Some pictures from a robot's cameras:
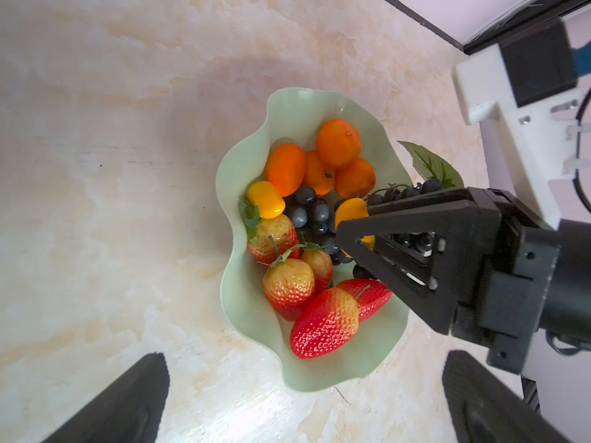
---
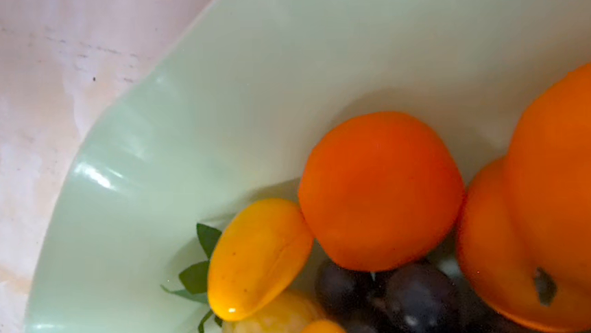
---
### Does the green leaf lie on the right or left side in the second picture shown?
left

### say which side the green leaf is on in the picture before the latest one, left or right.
right

